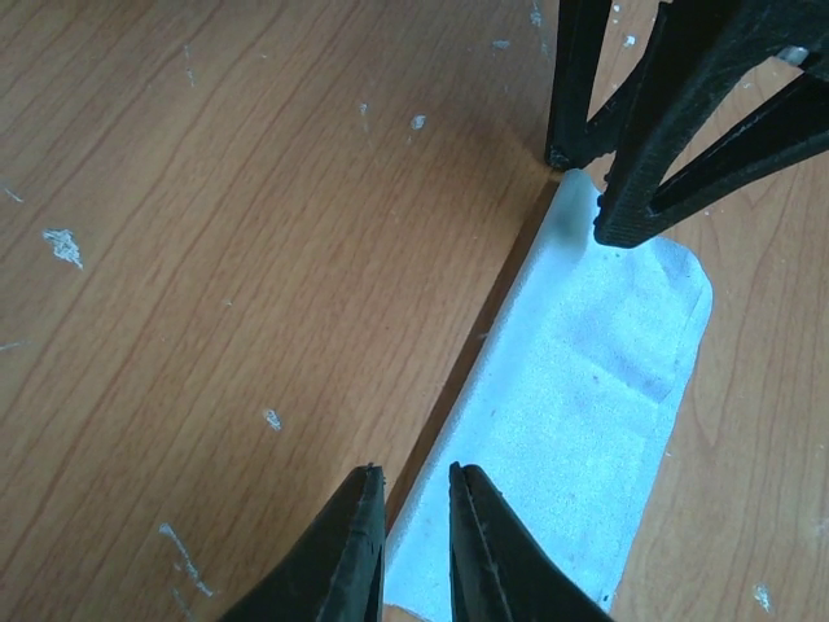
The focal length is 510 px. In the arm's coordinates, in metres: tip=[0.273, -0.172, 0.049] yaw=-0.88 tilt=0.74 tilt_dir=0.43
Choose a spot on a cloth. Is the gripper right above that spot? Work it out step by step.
Cloth: at (565, 408)
Where the gripper would land: (381, 486)
Offset right in the picture ≈ 0.055 m
Offset up in the picture ≈ 0.022 m
Picture right, in the arm's axes = (cos(yaw), sin(yaw)) = (cos(-0.88), sin(-0.88)) = (0.637, -0.771)
Picture up, in the arm's axes = (-sin(yaw), cos(yaw)) = (0.771, 0.637)
Move = offset right · picture right + offset up · picture up = 0.055 · (0.637, -0.771) + 0.022 · (0.771, 0.637) = (0.052, -0.028) m
New position = tip + move = (0.273, -0.172) + (0.052, -0.028) = (0.325, -0.200) m
Distance to move = √(0.052² + (-0.028)²) = 0.059 m
Lined up (within 0.02 m)? 0.059 ≥ 0.02, so no
